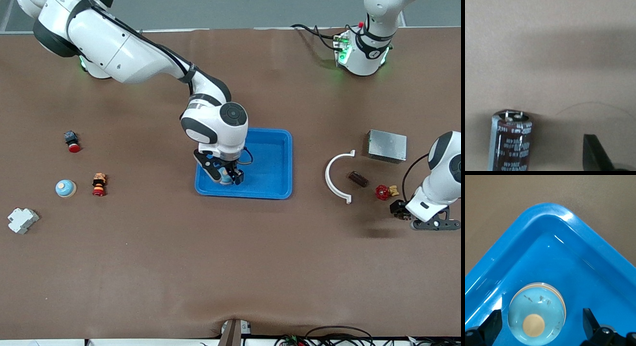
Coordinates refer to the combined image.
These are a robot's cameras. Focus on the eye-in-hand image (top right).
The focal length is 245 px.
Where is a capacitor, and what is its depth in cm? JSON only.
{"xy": [510, 153], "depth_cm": 16.2}
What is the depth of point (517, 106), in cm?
18.7
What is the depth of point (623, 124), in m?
0.18
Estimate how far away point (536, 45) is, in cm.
18.2
